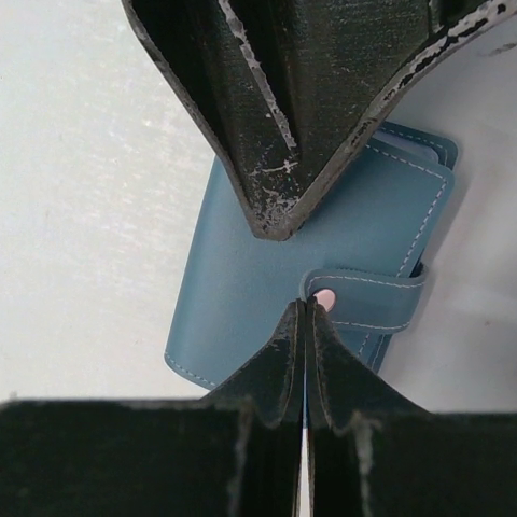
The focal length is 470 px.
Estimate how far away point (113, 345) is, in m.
0.19
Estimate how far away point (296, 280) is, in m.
0.15
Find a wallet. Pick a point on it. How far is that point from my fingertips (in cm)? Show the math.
Where the fingertips would meet: at (304, 311), depth ≈ 14.9 cm
Wallet: at (351, 253), depth ≈ 15.0 cm
Ahead = object depth − fingertip depth = 15.0 − 14.9 = 0.1 cm
Right of the fingertips ≈ 1.5 cm
Down from the fingertips ≈ -1.8 cm
Total distance = √(ahead² + right² + down²) = √(0.1² + 1.5² + (-1.8)²) = 2.3 cm
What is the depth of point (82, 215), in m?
0.17
